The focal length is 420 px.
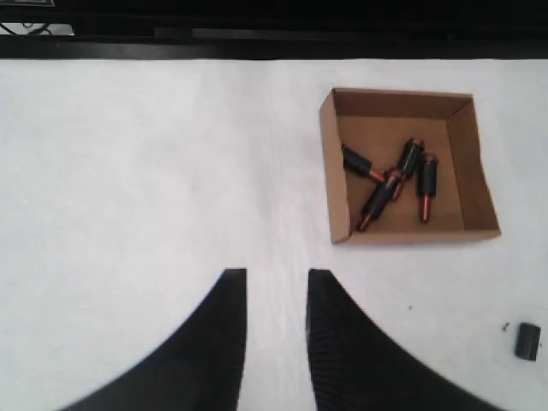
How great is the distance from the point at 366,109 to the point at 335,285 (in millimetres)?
370

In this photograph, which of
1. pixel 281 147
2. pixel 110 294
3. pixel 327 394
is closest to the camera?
pixel 327 394

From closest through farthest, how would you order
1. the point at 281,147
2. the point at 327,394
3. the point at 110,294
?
1. the point at 327,394
2. the point at 110,294
3. the point at 281,147

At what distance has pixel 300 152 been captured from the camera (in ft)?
1.44

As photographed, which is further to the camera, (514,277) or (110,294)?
(514,277)

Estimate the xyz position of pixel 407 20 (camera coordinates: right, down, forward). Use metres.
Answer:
(0.151, -0.190, 0.486)

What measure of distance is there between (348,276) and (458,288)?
0.382 ft

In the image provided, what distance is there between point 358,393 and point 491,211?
408 mm

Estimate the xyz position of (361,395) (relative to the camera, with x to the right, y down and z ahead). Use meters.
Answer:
(0.013, 0.031, 0.063)

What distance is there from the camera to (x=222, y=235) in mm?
397

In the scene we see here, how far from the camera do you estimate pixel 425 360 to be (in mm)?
397

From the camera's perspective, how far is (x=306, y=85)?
466 millimetres

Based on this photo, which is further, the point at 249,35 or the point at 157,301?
the point at 249,35

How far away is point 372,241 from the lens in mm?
390

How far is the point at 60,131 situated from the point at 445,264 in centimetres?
39.7

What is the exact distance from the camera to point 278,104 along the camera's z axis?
452 mm

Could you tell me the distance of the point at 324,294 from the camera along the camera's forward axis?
0.10 m

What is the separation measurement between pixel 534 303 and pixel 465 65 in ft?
0.92

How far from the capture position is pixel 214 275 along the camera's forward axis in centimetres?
38.4

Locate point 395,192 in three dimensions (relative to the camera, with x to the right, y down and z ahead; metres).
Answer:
(0.122, 0.005, 0.428)

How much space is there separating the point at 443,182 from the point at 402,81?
127 millimetres

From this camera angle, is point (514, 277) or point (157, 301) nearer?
point (157, 301)

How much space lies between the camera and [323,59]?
476mm
